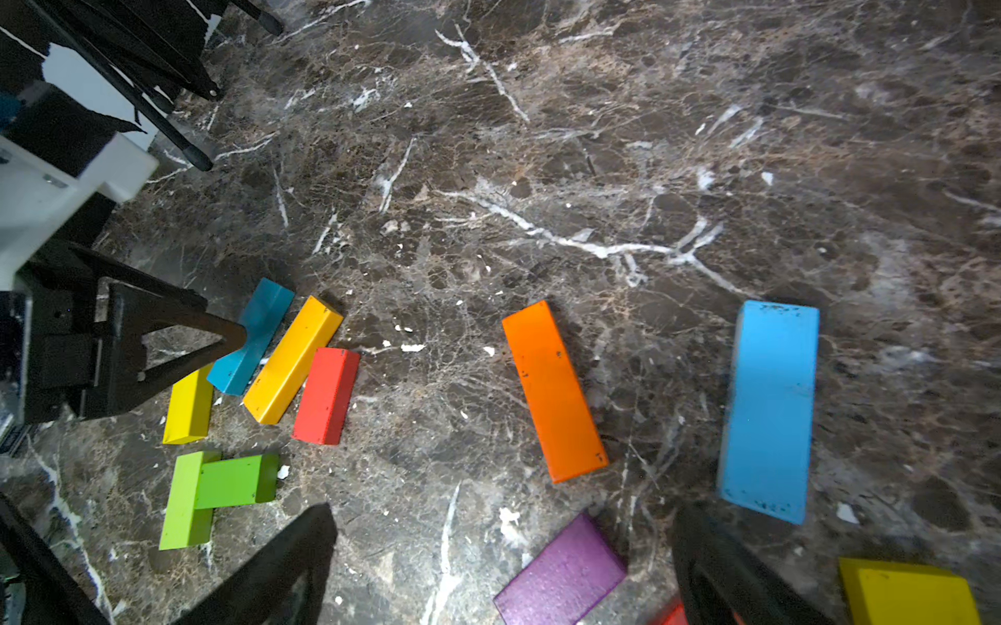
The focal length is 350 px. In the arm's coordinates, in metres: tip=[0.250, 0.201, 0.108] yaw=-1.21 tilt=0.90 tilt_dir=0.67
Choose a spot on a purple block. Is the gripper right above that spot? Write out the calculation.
Purple block: pixel (564, 574)
Spot straight below the gripper: (566, 499)
Error right in the image: about 0.000 m
Error up in the image: about -0.029 m
Image right, in the arm's axes = (cos(yaw), sin(yaw)) = (cos(-1.21), sin(-1.21)) = (0.353, -0.936)
Image up, in the arm's axes = (-sin(yaw), cos(yaw)) = (0.936, 0.353)
Move = error right * image right + error up * image up = 0.000 * (0.353, -0.936) + (-0.029) * (0.936, 0.353) = (-0.027, -0.010) m
New position = tip + move = (0.250, 0.201) + (-0.027, -0.010) = (0.223, 0.191) m
Distance to move = sqrt((-0.027)^2 + (-0.010)^2) = 0.029 m
Lined up (within 0.02 m)? 0.029 >= 0.02, so no
